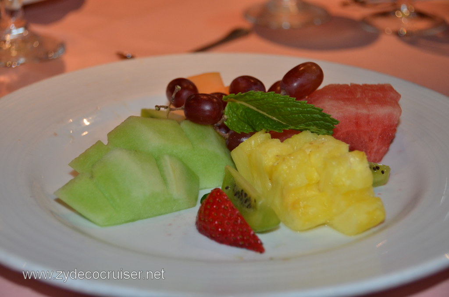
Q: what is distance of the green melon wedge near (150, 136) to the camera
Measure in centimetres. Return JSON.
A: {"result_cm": 36.6}
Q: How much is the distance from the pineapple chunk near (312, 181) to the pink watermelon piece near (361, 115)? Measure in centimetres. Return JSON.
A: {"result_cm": 6.6}
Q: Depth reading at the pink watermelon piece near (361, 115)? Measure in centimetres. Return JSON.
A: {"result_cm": 38.0}
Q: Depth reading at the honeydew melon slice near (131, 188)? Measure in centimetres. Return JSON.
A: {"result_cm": 33.9}
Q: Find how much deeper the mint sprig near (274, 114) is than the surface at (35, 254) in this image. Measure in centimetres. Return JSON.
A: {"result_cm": 8.1}
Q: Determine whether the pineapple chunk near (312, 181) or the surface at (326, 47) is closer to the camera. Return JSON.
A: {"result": "pineapple chunk near (312, 181)"}
